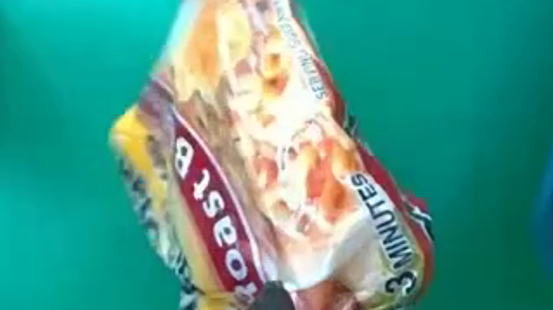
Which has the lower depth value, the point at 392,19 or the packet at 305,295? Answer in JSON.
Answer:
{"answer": "packet at 305,295"}
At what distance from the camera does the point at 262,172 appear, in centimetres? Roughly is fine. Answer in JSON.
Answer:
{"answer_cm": 10}
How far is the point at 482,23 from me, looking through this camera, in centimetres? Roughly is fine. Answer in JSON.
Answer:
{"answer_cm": 20}
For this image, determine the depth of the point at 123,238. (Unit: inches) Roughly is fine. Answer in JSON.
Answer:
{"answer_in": 9}
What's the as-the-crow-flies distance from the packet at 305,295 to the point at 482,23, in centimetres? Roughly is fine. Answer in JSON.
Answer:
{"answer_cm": 15}
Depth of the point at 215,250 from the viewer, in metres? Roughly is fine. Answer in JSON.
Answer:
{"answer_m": 0.11}
